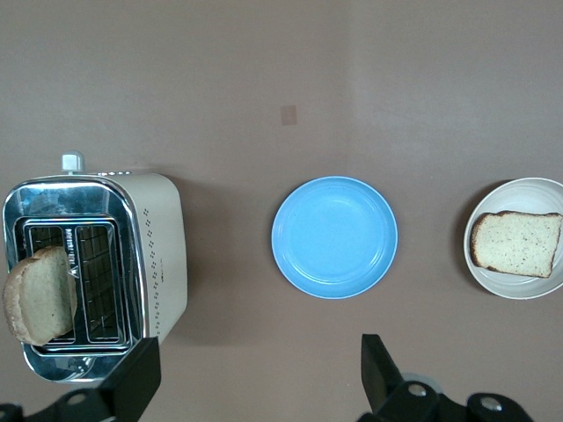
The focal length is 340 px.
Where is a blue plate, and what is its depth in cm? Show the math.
Pixel: (335, 235)
Edges: (272, 237), (397, 237)
Span in the image = 397 - 272 = 125 px
Actual span ≈ 19.7 cm
Distance from the camera = focal length * actual span / span in the image = 340 * 19.7 / 125 = 53.6 cm
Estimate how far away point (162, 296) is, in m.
0.442
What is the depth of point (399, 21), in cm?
51.0
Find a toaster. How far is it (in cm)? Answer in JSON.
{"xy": [116, 221], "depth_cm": 37.4}
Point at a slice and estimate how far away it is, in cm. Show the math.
Pixel: (40, 289)
Edges: (28, 258), (51, 338)
Span in the image = sqrt((51 - 28)^2 + (338 - 258)^2) = 83 px
Actual span ≈ 9.6 cm
Distance from the camera = focal length * actual span / span in the image = 340 * 9.6 / 83 = 39.3 cm
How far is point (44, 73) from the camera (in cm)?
52.4
